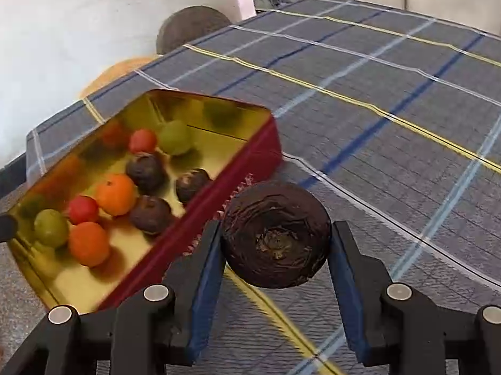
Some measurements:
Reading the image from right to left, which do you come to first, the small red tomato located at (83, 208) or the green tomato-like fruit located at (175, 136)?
The green tomato-like fruit.
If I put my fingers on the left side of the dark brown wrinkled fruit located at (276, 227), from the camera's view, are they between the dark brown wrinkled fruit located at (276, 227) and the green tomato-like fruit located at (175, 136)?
Yes.
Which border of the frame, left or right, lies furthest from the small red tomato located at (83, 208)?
Right.
